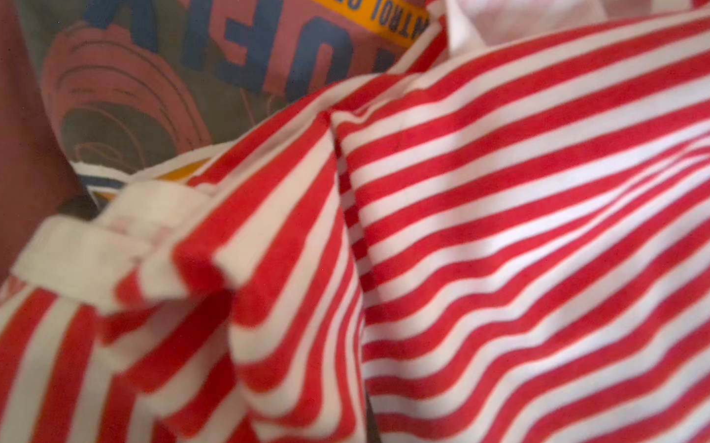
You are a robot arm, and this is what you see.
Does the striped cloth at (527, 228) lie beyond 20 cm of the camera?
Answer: no
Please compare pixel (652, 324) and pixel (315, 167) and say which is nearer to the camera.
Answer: For pixel (652, 324) versus pixel (315, 167), closer to the camera is pixel (315, 167).
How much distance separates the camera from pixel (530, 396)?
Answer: Pixel (530, 396) is at a depth of 10.7 cm.
